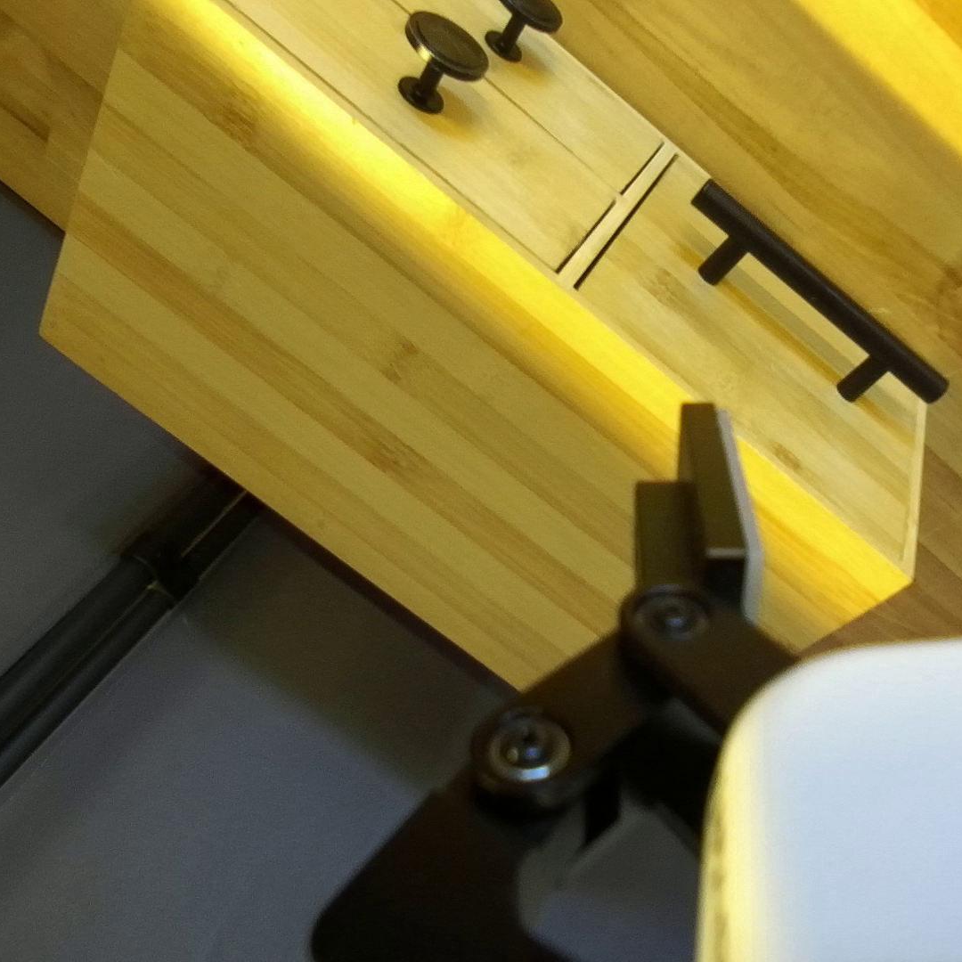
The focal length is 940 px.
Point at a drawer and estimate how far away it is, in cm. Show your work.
Pixel: (736, 338)
Edges: (626, 223), (920, 470)
Size in the image = √((920 − 626)² + (470 − 223)²) = 384 px
Physical size ≈ 15.6 cm
Distance from the camera = focal length × physical size ÷ size in the image = 940 × 15.6 ÷ 384 = 38.2 cm
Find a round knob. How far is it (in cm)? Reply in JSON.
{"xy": [444, 44], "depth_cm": 31.7}
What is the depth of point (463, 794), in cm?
9.0
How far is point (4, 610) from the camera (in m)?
0.526
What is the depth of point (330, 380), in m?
0.368
